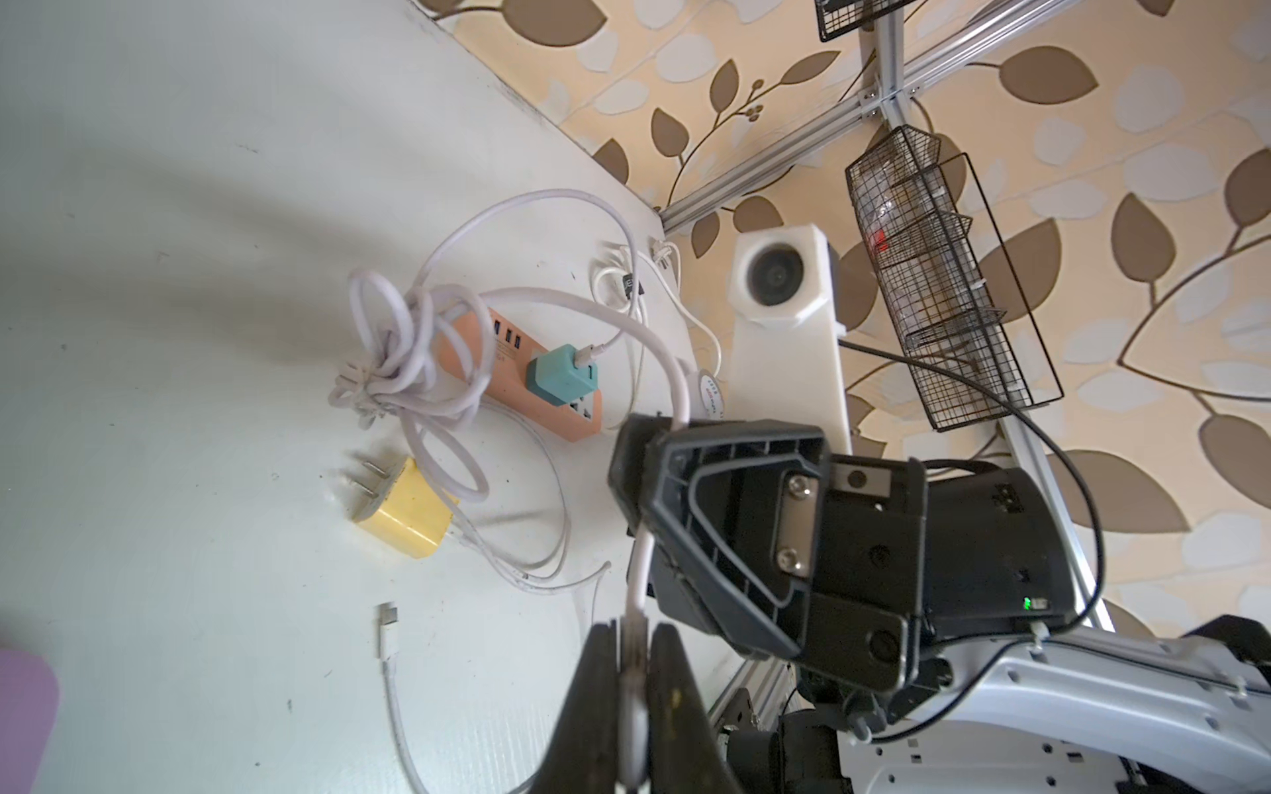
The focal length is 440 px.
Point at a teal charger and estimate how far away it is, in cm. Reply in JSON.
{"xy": [560, 374], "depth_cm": 34.2}
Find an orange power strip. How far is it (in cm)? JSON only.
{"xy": [584, 425], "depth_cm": 41.2}
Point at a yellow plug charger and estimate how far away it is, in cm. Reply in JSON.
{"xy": [406, 508], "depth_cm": 25.1}
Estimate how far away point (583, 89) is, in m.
0.59
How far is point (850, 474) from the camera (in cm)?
16.4
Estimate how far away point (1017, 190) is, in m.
0.62
